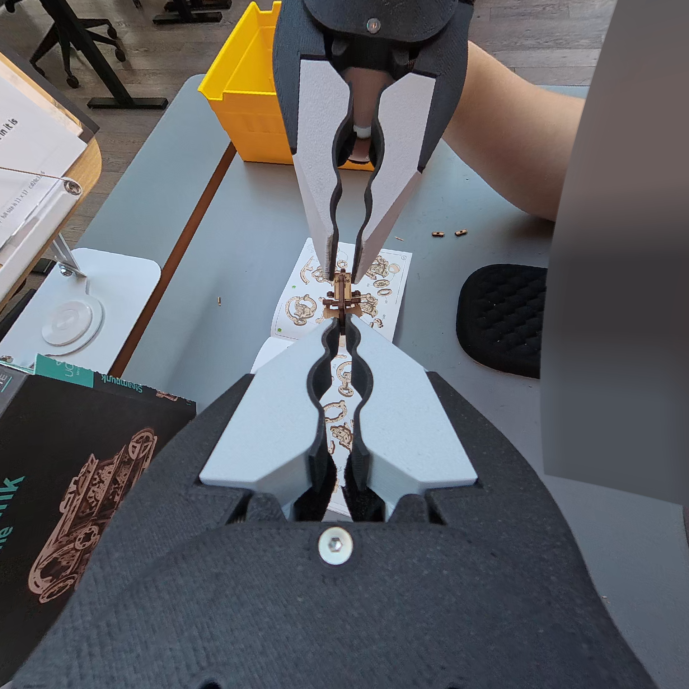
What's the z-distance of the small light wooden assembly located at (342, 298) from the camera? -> 0.150 m
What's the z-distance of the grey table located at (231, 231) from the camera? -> 0.411 m
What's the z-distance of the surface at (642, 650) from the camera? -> 0.219 m
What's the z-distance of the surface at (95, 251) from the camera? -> 0.415 m
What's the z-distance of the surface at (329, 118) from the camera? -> 0.142 m
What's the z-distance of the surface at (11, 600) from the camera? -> 0.177 m
